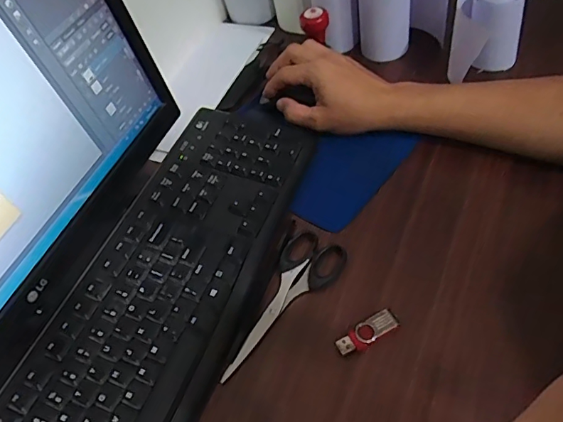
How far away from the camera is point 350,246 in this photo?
43.9 centimetres

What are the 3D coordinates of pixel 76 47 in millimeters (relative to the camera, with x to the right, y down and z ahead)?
(-158, -126, 363)

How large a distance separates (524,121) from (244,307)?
31.1cm

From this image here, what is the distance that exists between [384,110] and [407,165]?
62mm

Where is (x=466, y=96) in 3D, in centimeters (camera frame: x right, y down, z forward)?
(18.2, -11.3, 46.1)

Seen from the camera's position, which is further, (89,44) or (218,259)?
(218,259)

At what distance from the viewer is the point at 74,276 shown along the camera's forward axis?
467 mm

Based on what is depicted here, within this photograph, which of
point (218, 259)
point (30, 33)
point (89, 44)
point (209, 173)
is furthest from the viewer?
point (209, 173)

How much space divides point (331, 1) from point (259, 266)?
1.172 ft

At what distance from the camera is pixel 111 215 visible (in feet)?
1.639

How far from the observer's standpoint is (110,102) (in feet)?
1.318

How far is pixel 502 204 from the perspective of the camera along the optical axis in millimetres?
438

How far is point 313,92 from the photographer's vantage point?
0.512 m

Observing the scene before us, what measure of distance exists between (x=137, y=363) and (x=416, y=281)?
0.244 metres

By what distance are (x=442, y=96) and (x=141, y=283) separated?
344mm

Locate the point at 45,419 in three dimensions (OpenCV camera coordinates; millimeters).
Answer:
(-182, 160, 361)

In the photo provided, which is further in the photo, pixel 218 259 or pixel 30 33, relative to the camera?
pixel 218 259

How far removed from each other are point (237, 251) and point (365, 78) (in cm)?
23.4

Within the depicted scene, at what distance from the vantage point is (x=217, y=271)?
1.384 ft

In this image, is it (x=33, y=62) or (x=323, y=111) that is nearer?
(x=33, y=62)

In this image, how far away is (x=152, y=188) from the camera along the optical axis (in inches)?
19.16

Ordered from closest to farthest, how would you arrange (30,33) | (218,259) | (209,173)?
(30,33), (218,259), (209,173)

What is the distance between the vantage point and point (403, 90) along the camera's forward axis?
490 millimetres
